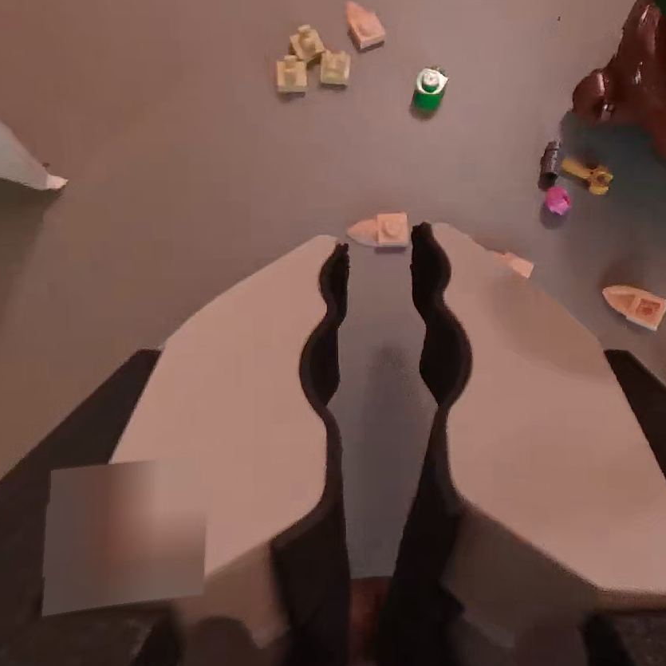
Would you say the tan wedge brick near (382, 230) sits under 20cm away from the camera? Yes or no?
yes
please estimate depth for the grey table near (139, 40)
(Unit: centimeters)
In this image, the depth of the grey table near (139, 40) is roughly 18.3cm.
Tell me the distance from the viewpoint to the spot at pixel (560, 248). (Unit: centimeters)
From the lens, the spot at pixel (560, 248) is about 16.9cm away.
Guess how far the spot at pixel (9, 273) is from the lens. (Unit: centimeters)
The z-distance from the camera to the spot at pixel (9, 273) is 16.7cm.
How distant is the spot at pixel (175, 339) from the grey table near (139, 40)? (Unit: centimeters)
The estimated distance from the spot at pixel (175, 339) to the grey table near (139, 40) is 12.3cm.
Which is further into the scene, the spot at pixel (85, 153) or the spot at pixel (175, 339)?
Of the spot at pixel (85, 153) and the spot at pixel (175, 339), the camera is farther from the spot at pixel (85, 153).
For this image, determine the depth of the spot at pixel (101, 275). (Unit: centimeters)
From the lens, the spot at pixel (101, 275) is about 16.7cm away.
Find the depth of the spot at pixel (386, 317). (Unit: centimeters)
The distance between the camera and the spot at pixel (386, 317) comes out to 16.5cm.
